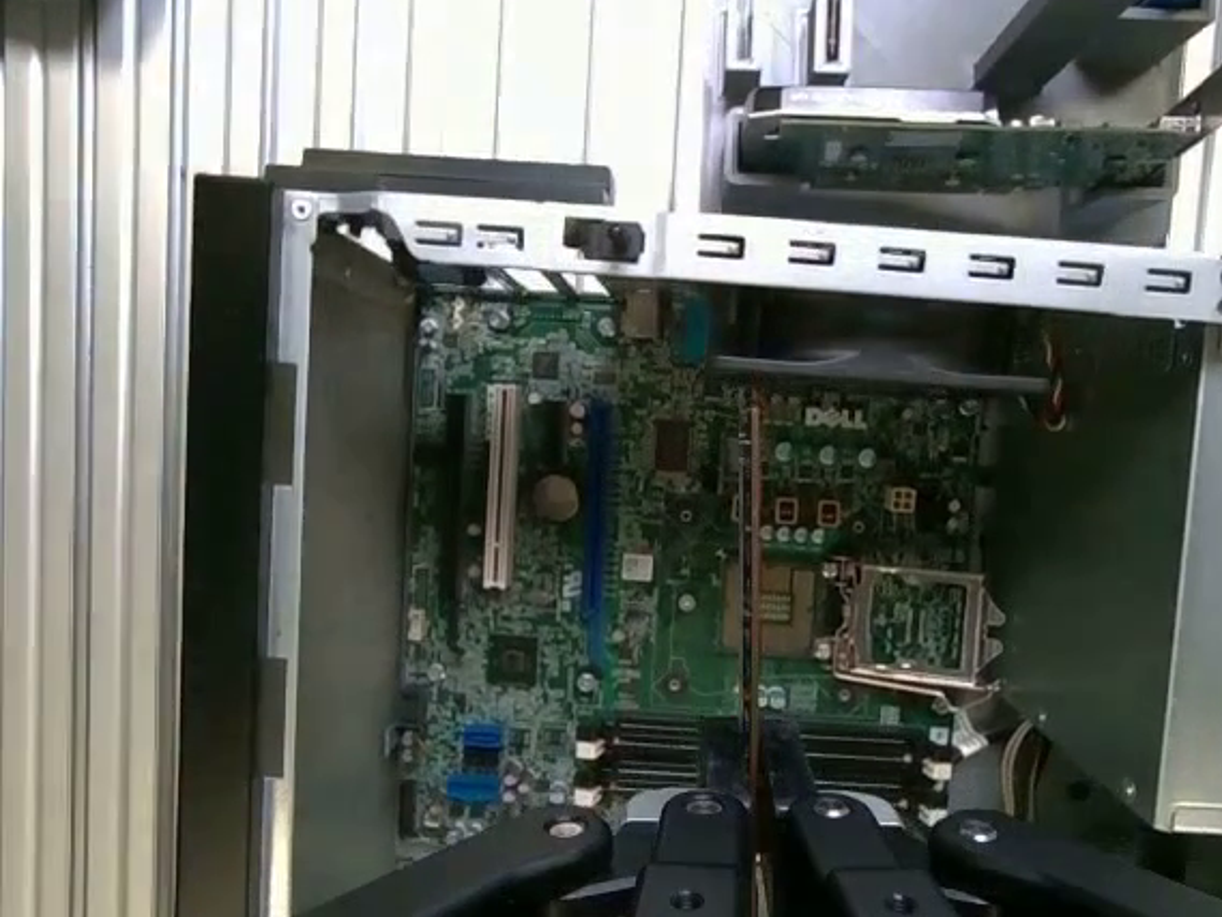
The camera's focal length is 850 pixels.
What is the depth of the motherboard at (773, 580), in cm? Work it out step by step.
True size ≈ 24.3 cm
Edge pixels: (408, 573), (979, 585)
Size in the image = √((979 − 408)² + (585 − 573)²) = 571 px
Depth = focal length × true size / size in the image = 850 × 24.3 / 571 = 36.2 cm
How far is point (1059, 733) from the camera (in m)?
0.293
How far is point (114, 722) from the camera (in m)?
0.382
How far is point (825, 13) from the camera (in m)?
0.346
